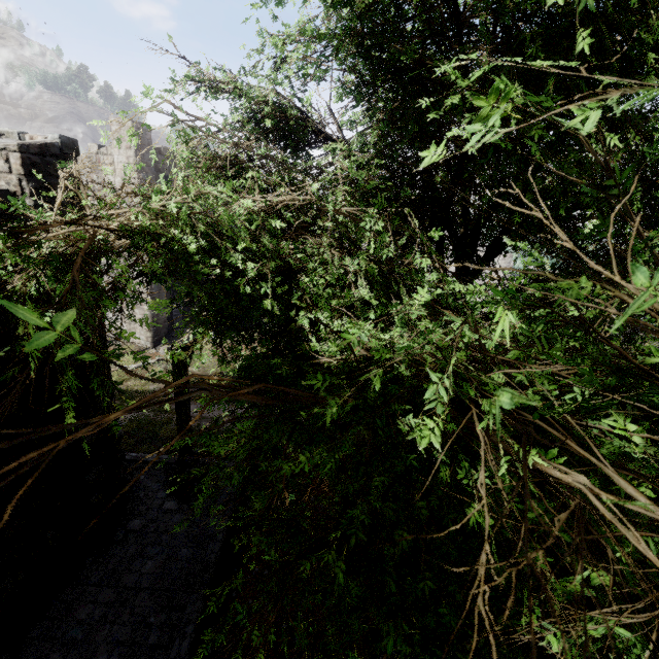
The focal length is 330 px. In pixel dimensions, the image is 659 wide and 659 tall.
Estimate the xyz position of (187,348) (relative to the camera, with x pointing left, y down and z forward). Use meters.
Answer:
(3.78, 0.51, 8.80)

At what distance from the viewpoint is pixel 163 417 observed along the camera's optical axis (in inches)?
558

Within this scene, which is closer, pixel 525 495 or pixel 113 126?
pixel 525 495

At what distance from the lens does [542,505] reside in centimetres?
108

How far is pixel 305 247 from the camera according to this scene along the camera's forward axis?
3.52 metres

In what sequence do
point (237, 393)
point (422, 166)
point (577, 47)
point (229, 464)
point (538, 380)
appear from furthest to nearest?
1. point (229, 464)
2. point (577, 47)
3. point (422, 166)
4. point (538, 380)
5. point (237, 393)

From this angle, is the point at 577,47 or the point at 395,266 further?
the point at 395,266

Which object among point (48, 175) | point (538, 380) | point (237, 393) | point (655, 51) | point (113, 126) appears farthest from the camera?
point (113, 126)

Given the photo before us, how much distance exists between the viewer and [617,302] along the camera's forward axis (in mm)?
2824

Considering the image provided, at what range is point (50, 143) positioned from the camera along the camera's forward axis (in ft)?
19.0

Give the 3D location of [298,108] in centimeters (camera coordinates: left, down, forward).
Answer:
(50, -349, 521)

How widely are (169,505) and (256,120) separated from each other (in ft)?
32.8

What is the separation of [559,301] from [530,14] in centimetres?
247

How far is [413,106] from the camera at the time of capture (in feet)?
10.4

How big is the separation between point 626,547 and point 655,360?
2.02 feet

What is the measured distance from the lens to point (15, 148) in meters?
5.22

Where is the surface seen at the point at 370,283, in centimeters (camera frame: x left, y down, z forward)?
(-49, -55, 395)

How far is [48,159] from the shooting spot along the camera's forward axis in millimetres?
5773

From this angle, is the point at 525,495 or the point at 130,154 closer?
the point at 525,495

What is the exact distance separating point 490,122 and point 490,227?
4.82 metres

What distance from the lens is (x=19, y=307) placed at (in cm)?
80

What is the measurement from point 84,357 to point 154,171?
69.6 feet

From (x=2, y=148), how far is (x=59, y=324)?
6852 mm
